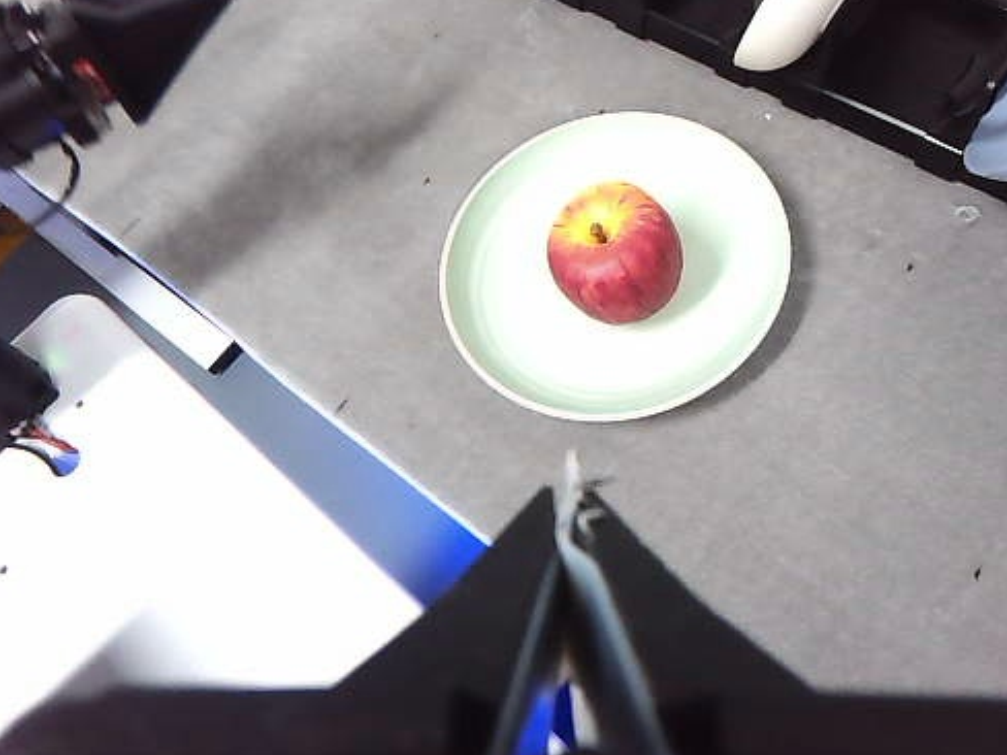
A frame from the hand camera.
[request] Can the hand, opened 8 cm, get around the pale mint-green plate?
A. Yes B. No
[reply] B
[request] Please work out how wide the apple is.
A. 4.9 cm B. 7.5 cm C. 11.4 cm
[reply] B
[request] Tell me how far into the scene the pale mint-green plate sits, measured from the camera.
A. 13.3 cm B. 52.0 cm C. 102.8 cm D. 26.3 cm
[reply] B
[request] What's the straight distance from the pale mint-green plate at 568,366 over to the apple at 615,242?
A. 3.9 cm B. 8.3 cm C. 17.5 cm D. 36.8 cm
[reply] B
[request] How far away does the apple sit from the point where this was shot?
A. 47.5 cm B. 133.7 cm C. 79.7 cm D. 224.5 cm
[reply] A
